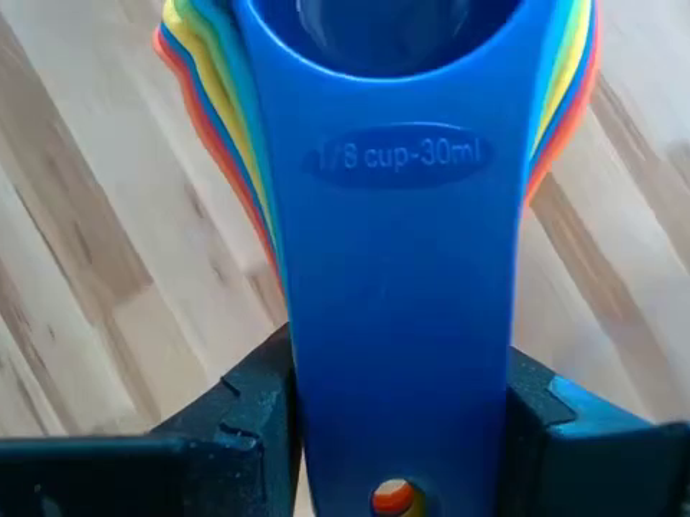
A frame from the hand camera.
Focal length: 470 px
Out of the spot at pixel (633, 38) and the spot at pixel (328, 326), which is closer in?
The spot at pixel (328, 326) is closer.
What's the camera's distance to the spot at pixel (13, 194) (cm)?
Around 24.4 centimetres.
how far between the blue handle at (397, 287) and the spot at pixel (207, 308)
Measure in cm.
I'd say 18.2 centimetres.
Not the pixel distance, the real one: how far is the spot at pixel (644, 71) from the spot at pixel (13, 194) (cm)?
The distance is about 31.6 centimetres.
